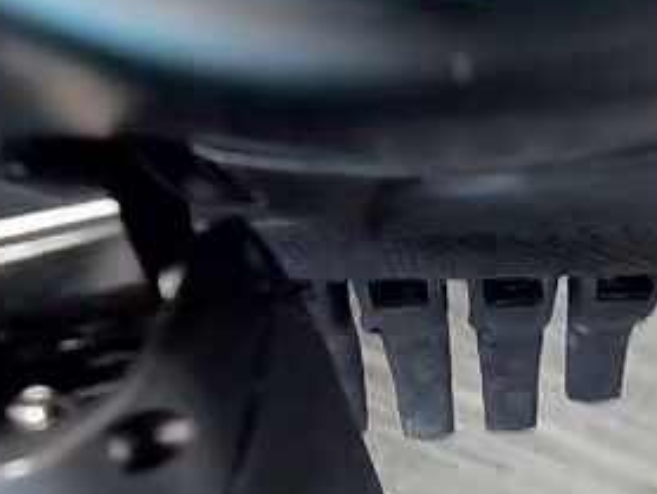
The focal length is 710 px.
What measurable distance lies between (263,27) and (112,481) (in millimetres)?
34

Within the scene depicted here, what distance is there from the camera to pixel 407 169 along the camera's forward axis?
6.7cm

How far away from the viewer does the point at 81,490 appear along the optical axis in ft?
0.174

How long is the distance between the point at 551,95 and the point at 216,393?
0.120 feet

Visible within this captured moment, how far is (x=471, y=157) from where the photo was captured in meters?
0.065

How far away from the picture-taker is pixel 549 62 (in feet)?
0.188

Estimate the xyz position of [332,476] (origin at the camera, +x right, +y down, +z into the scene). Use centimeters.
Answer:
(0.0, 2.2, 6.9)

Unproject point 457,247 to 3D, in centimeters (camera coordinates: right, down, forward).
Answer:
(1.5, 0.0, 8.6)

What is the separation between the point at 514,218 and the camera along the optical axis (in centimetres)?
7.8

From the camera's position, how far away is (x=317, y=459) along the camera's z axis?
0.067m

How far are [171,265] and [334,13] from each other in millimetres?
24

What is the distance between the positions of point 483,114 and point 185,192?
26mm

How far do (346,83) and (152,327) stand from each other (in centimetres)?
2.4

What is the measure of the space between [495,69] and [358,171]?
1.6cm

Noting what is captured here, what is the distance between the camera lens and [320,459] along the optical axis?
6.8 cm

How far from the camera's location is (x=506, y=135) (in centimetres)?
6.2

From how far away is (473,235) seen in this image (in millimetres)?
83

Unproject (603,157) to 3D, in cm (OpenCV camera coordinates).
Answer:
(2.6, -0.9, 6.5)
